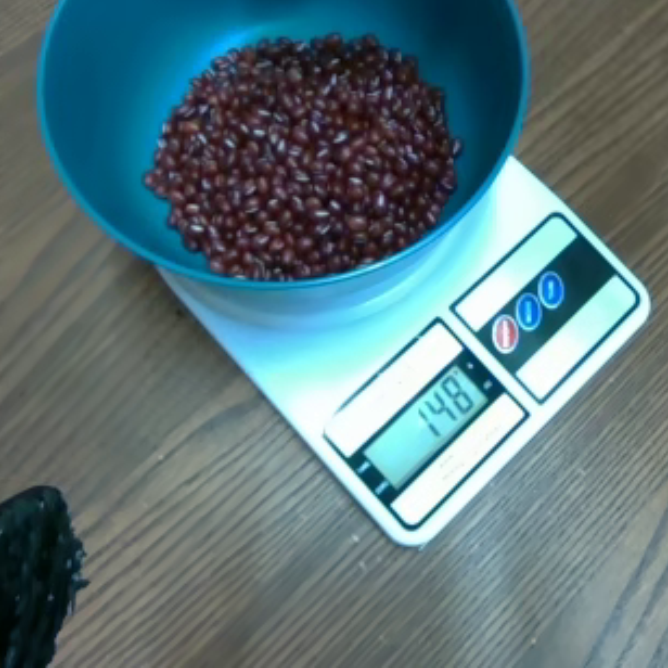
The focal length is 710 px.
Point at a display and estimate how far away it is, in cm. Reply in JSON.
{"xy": [441, 410], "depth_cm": 28.9}
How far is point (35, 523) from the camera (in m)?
0.087
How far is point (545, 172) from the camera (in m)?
0.347
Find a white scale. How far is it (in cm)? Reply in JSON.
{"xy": [415, 374], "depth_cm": 29.2}
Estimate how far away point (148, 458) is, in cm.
29.3
